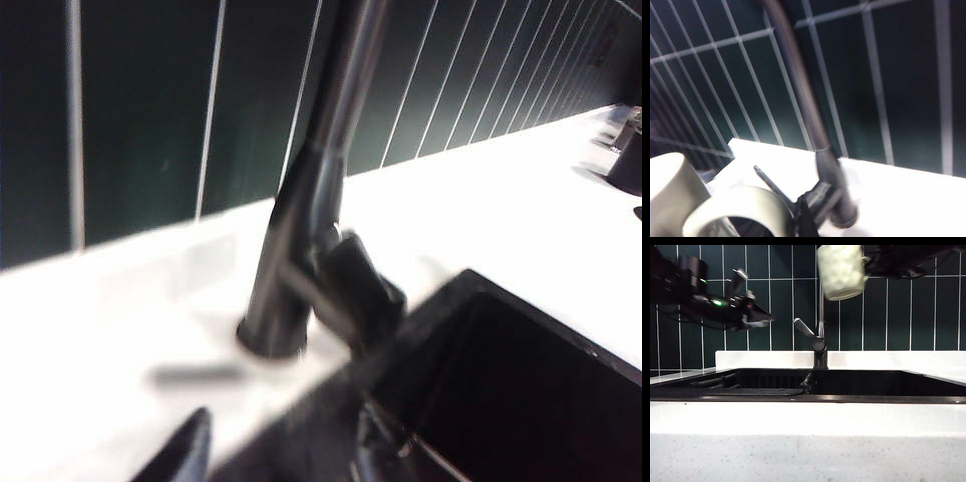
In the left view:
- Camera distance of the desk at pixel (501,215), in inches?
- about 24.2 in
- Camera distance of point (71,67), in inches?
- about 7.7 in
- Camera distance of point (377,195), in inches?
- about 19.4 in
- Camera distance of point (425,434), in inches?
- about 20.1 in
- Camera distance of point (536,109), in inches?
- about 32.1 in
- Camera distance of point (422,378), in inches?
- about 17.3 in
